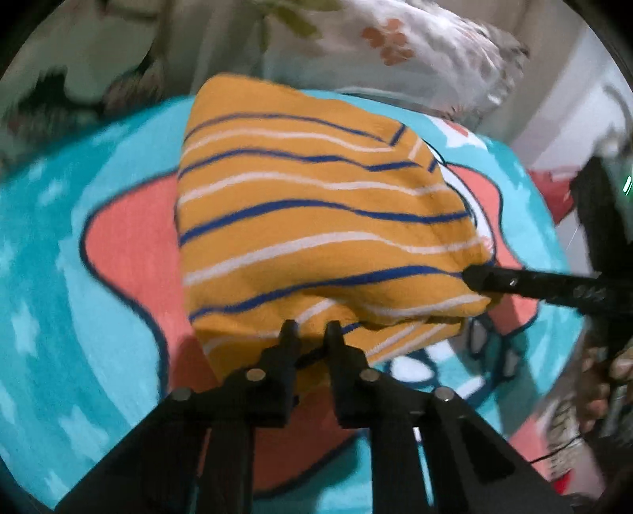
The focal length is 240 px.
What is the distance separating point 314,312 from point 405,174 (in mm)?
125

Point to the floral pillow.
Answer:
(415, 44)

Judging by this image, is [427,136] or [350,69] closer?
[350,69]

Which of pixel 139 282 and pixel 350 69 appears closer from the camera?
pixel 139 282

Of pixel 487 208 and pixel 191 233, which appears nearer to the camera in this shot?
pixel 191 233

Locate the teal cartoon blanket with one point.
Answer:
[59,277]

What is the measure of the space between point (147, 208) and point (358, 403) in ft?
0.674

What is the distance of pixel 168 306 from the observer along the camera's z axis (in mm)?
143

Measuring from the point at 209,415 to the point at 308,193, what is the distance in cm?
11.6

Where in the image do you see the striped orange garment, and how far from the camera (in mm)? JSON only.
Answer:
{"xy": [317, 222], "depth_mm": 122}

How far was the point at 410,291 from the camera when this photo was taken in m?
0.127

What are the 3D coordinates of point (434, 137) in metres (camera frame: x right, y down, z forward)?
(0.197, -0.206, 0.321)

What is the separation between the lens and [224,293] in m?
0.116

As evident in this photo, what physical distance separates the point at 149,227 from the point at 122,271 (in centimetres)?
4.1

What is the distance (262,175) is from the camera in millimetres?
126

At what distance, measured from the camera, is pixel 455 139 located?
0.336m

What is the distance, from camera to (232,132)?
0.458 feet

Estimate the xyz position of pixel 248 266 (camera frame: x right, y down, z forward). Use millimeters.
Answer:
(-31, 1, 114)

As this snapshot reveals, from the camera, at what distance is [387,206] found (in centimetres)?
15.3

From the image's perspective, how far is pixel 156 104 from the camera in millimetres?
227
